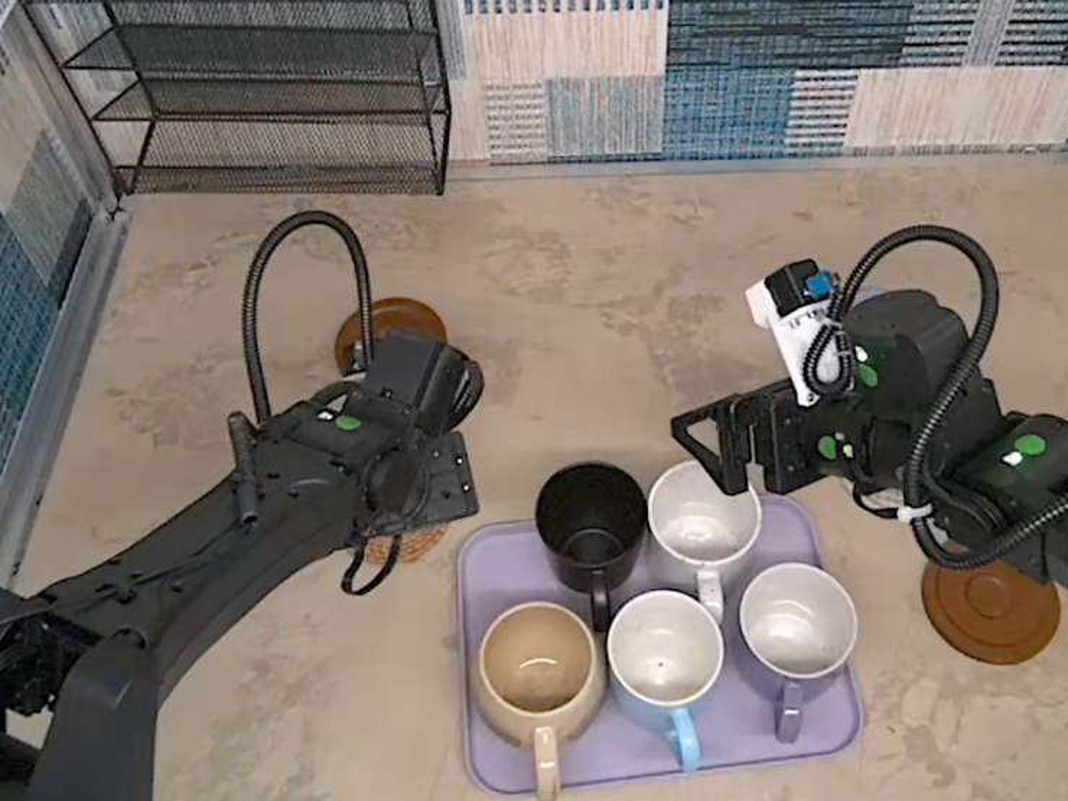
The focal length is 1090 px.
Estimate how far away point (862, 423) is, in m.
0.69
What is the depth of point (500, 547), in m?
0.94
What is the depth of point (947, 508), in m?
0.60
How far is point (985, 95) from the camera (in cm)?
120.7
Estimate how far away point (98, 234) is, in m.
1.24
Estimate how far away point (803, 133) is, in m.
1.24
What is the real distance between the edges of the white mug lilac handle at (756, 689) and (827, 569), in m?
0.11
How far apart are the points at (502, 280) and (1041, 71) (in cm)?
62.1
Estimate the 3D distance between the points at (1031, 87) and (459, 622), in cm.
82.5
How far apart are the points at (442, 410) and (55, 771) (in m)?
0.34
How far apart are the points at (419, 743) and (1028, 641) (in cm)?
49.0
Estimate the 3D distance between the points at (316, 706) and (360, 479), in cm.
34.2
